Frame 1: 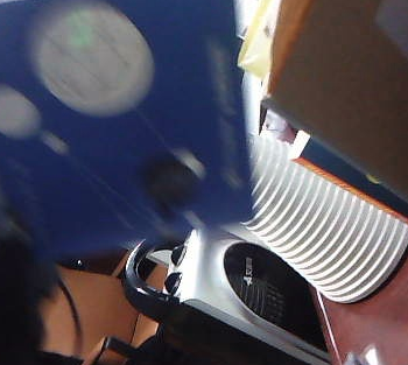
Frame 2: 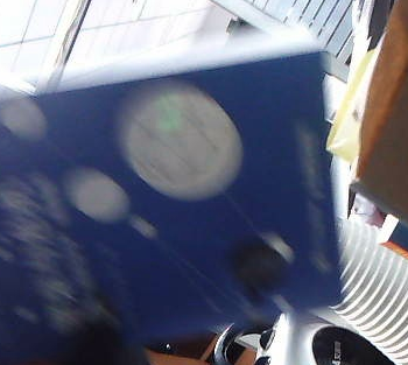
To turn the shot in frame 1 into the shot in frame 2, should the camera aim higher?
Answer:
yes
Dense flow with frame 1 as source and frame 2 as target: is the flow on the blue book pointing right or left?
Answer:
right
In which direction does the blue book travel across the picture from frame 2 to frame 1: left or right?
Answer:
left
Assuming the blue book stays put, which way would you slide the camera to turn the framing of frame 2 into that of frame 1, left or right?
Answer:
right
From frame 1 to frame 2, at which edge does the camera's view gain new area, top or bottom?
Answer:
top
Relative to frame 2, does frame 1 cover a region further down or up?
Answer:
down
